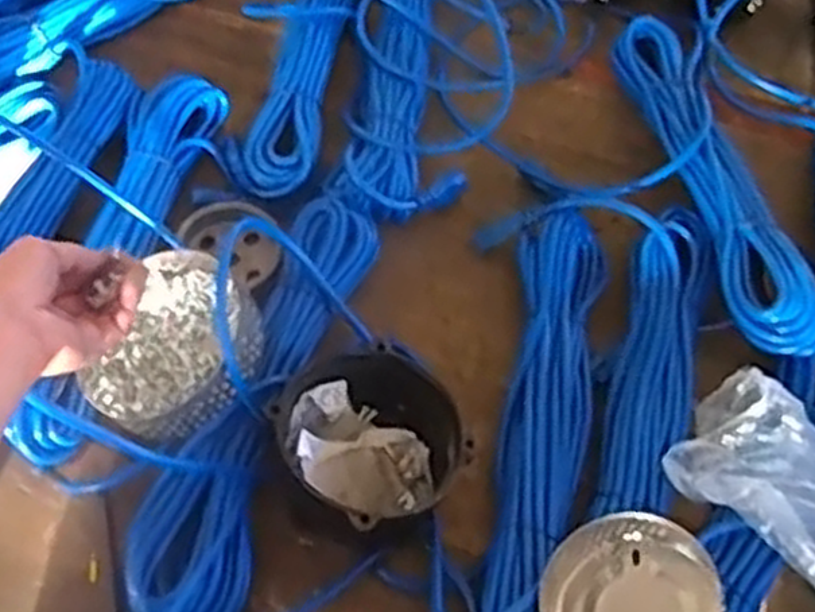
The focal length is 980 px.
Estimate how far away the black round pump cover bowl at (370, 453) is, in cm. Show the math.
Endpoints: (274, 443), (472, 444)
True span ≈ 13.9 cm
Span in the image = √((472 - 274)² + (444 - 443)²) = 198 px
Distance = focal length · true span / span in the image = 980 · 13.9 / 198 = 68.8 cm
